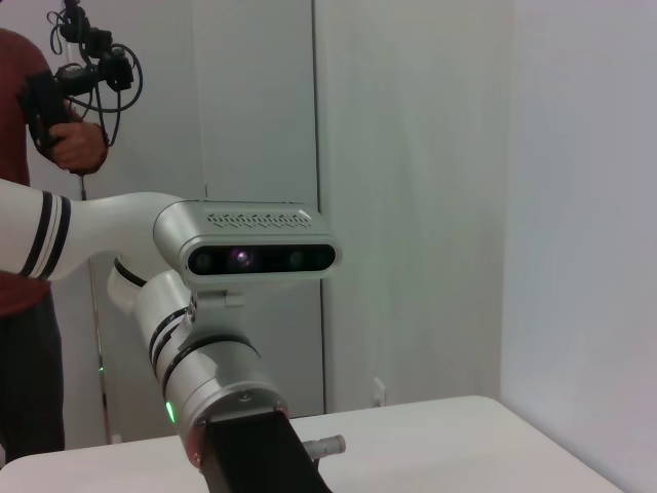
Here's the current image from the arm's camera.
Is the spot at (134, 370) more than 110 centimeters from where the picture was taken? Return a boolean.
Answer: true
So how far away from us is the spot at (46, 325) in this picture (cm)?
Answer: 138.0 centimeters
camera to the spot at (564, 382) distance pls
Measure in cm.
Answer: 71.2 centimeters
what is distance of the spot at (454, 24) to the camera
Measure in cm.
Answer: 120.8 centimeters
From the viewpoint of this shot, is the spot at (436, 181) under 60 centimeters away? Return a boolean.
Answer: false
